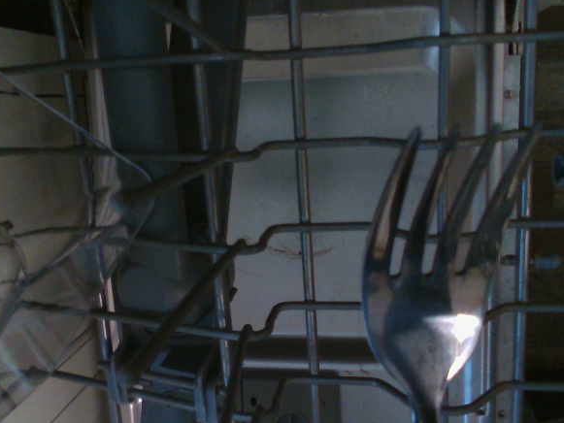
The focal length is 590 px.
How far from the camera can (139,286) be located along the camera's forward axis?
0.732 ft

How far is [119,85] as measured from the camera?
0.660 feet

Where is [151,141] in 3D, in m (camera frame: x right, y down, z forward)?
(-0.045, -0.025, 0.204)

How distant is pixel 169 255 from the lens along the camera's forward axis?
0.709 feet

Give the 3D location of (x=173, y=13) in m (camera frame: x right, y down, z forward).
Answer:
(-0.025, -0.045, 0.134)

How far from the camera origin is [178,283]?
8.68 inches

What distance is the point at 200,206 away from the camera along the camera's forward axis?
0.772 ft

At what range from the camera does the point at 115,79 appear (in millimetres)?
201

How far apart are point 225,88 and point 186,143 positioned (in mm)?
26

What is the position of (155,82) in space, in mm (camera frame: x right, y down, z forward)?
(-43, -44, 201)

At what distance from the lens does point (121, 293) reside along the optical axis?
22.7cm

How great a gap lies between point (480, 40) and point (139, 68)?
11.0 centimetres

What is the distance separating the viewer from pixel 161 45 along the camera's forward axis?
0.201 metres

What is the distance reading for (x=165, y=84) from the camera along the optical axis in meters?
0.204

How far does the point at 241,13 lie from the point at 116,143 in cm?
6.7
